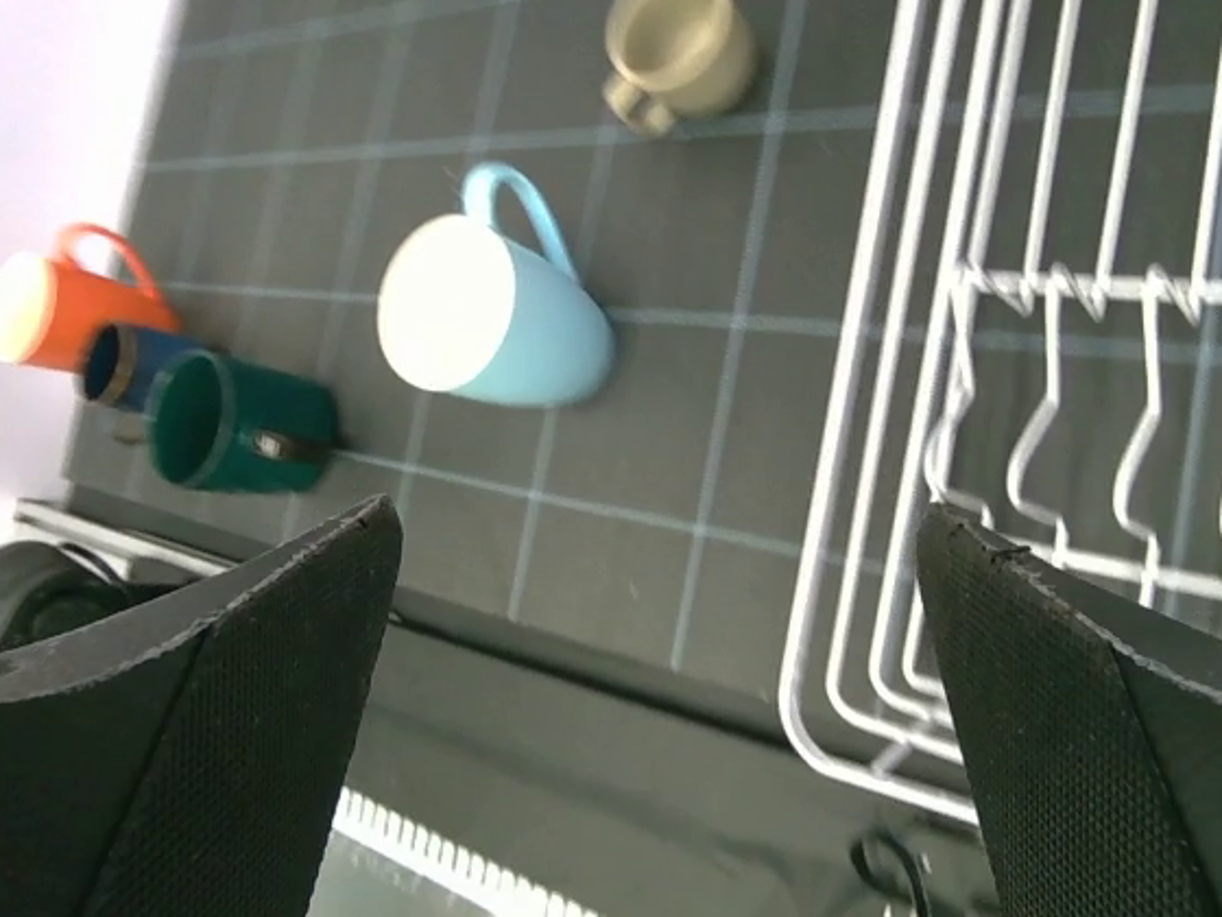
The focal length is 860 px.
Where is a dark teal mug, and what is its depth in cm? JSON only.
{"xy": [234, 422], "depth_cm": 51.2}
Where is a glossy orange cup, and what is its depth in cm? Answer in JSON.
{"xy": [49, 306], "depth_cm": 60.9}
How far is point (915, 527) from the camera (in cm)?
38.1
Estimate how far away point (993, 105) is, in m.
0.393
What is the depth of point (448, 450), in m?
0.529
